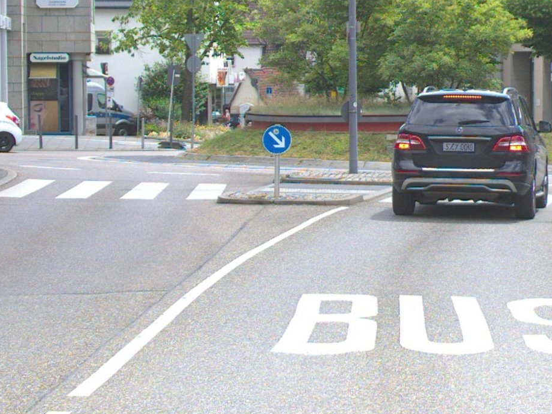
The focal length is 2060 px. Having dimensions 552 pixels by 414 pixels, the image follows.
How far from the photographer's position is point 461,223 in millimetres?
26607

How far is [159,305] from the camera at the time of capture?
1580 centimetres

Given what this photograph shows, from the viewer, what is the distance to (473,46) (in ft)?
160

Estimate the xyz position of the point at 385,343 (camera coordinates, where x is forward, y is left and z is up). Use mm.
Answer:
(13532, -717, -884)

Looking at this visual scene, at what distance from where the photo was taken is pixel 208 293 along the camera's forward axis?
16.9 metres

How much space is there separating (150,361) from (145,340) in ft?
3.34

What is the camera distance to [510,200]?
27.4 meters

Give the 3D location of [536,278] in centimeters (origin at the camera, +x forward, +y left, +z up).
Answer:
(1875, -237, -65)

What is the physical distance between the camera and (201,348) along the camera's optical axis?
521 inches

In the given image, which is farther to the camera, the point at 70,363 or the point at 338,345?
the point at 338,345

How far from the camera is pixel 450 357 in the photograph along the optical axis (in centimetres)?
1282

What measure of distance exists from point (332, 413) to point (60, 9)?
222ft

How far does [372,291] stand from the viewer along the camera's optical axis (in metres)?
17.3

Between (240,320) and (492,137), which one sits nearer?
(240,320)

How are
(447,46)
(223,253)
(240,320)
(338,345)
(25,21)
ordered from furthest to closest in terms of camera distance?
(25,21) > (447,46) > (223,253) > (240,320) > (338,345)

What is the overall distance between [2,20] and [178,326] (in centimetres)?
5170

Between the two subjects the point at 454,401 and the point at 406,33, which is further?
the point at 406,33

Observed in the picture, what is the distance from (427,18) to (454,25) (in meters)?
0.77

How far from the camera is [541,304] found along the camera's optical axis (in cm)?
1635

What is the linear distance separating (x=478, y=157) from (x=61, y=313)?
12.2 m

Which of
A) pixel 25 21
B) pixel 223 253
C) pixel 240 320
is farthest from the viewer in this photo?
pixel 25 21

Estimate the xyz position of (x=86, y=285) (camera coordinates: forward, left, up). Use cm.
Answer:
(1787, 162, -67)

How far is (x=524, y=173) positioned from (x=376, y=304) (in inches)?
423
